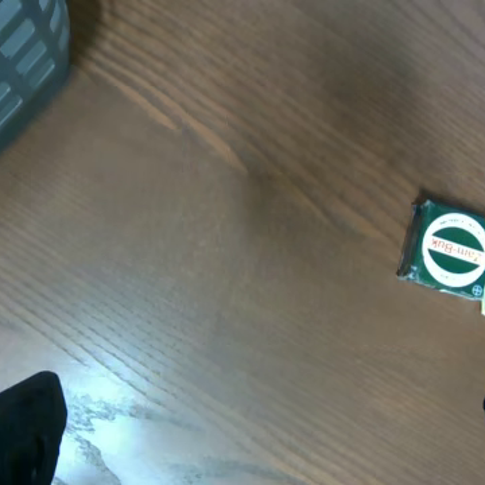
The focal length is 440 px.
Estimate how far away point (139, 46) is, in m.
0.34
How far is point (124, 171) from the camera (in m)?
0.33
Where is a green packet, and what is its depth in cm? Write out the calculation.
Position in the image: (449, 243)
Opposite edges: (436, 289), (459, 210)
Apparent size = sqrt((459 - 436)**2 + (289 - 210)**2) = 82 px
Actual size ~ 6.3 cm
Distance from the camera = focal length * actual size / apparent size = 440 * 6.3 / 82 = 33.8 cm
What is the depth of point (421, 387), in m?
0.35
